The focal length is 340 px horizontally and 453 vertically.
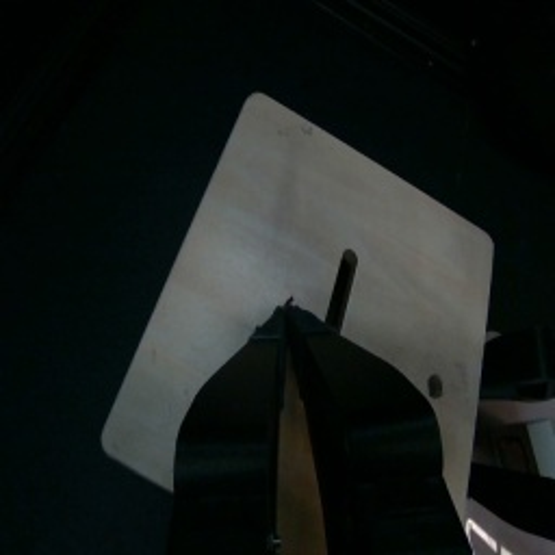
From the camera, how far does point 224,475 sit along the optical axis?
0.228ft

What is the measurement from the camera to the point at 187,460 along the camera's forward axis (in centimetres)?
7.0

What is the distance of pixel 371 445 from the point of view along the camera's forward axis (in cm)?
7.1

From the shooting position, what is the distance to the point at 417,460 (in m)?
0.071

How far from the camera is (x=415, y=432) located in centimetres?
7.1

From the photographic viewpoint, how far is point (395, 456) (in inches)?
2.79

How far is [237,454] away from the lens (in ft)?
0.230
